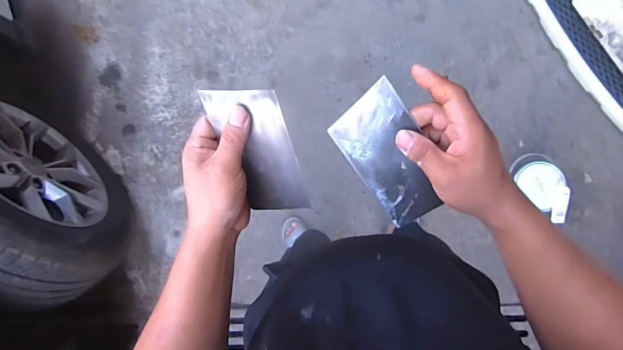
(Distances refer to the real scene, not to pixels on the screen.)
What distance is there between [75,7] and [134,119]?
0.519 meters

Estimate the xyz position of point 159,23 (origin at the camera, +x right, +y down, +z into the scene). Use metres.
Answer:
(-0.600, -0.597, 1.514)

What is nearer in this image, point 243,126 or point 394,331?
point 394,331

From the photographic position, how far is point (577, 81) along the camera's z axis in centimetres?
137.8

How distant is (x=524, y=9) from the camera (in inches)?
55.84

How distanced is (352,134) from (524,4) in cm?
141.8

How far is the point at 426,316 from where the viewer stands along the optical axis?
0.295 meters

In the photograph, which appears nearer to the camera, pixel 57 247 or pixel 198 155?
pixel 198 155

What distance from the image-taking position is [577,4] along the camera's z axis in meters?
1.199

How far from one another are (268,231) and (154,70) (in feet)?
2.573

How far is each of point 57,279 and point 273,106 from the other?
3.048ft

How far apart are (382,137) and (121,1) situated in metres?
1.598

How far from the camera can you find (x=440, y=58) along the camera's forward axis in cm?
140.4

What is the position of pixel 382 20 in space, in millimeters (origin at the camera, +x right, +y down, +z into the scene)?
(267, -585, 1450)

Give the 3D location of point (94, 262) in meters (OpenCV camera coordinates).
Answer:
(-0.619, 0.251, 1.095)

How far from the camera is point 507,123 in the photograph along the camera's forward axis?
4.667ft

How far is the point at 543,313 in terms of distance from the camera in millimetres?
363

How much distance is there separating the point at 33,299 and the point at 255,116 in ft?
3.149

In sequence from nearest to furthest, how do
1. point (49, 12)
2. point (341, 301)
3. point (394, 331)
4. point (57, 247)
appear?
point (394, 331) → point (341, 301) → point (57, 247) → point (49, 12)

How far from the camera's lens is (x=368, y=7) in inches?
57.03

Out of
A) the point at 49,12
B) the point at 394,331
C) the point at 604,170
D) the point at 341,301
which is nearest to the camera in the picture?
the point at 394,331

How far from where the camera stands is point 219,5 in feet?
4.952
